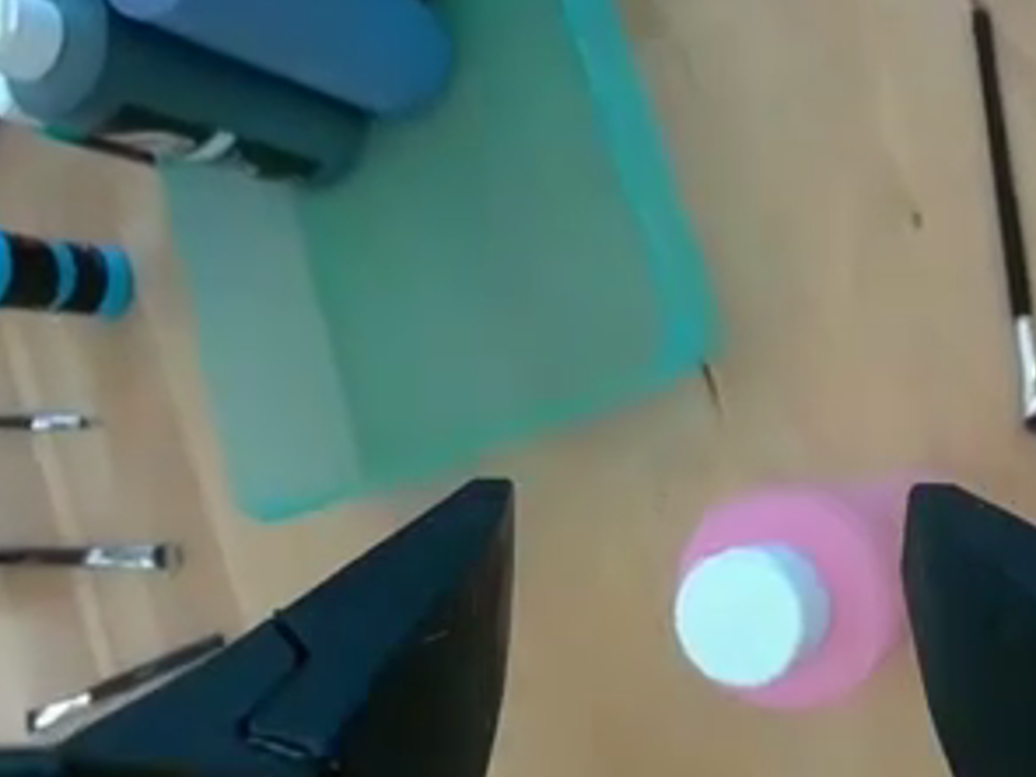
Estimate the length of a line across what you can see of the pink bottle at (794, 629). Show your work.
Real span: about 4.7 cm
Opposite edges: (794, 488), (794, 708)
Apparent span = 708 - 488 = 220 px
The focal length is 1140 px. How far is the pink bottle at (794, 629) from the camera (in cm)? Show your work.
Depth = focal length * real span / apparent span = 1140 * 4.7 / 220 = 24.4 cm
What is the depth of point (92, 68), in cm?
35.5
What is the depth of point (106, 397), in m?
0.54
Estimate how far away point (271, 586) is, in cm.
48.7
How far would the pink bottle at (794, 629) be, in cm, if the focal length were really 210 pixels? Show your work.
Depth = focal length * real span / apparent span = 210 * 4.7 / 220 = 4.5 cm
